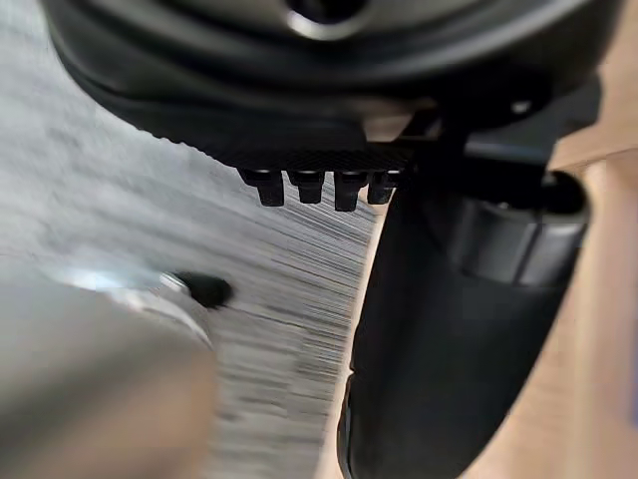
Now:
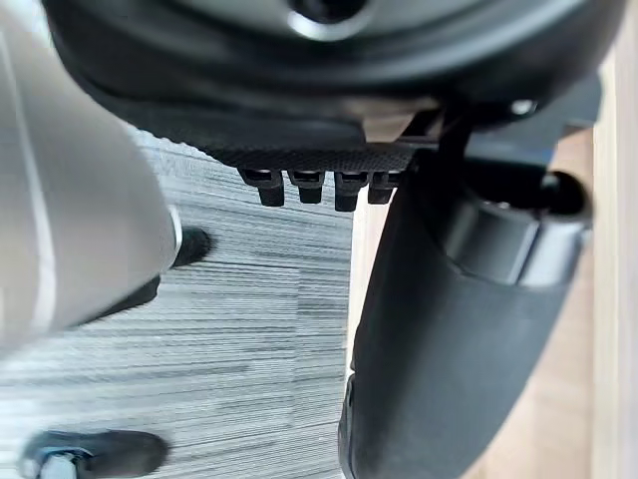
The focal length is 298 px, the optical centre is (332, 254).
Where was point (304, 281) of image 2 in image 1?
[305, 341]
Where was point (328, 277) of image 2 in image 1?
[327, 341]
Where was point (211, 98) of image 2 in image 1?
on the gripper
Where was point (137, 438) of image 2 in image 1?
hidden
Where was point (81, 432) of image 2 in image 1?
hidden
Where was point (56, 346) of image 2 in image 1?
hidden
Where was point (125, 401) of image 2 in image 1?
hidden
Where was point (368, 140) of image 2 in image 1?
on the gripper
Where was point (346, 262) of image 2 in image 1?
[347, 330]
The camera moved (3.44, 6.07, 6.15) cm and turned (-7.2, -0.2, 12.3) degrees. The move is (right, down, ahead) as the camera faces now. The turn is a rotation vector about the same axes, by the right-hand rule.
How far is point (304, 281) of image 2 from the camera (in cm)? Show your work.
Same point in image 1: (305, 341)
Lens distortion: small
With the camera's turn undone = (305, 341) rotated by (7.2, 0.2, -12.3) degrees = (321, 305)
Disparity in y = 305 - 281 = 24 px
Pixels from centre = 305 - 254 = 51 px
Depth = (focal length * move down - pixels from centre * move ahead) / disparity = (298 * 6.07 - 51 * 6.15) / 24 = (1808.86 - 313.65) / 24 = 1495.21 / 24 = 62.3 cm
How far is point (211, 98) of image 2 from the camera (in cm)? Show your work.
Same point in image 1: it moves with the camera, so can't triangulate
Depth by eye ≈ 4.6 cm
